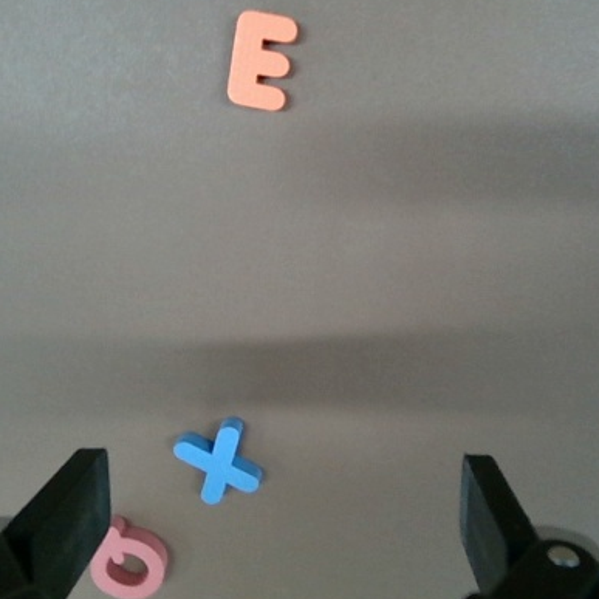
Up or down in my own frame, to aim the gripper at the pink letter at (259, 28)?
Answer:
Up.
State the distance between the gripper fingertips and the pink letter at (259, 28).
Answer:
Approx. 146 millimetres.
